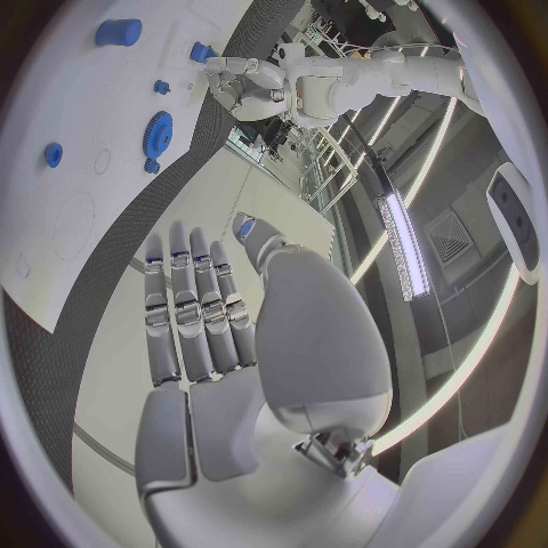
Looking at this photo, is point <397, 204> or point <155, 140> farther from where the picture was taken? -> point <397, 204>
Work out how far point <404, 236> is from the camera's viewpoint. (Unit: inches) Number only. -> 19.2
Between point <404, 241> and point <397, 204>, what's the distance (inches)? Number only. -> 5.3
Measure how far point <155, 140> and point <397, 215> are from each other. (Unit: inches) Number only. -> 31.6
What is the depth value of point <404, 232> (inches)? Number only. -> 19.1
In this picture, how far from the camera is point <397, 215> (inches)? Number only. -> 20.0
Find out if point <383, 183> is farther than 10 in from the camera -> Yep
